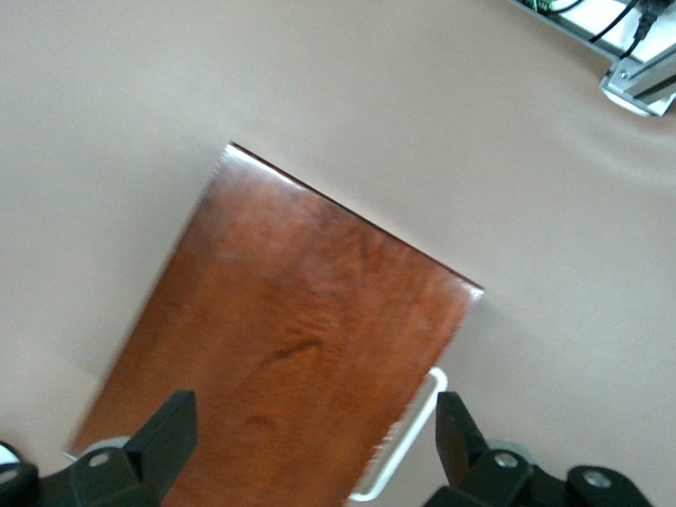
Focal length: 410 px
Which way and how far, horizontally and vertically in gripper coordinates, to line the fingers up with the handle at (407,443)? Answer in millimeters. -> 79 millimeters right, then 154 millimeters down
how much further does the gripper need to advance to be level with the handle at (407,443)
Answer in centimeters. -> ~24.9 centimeters
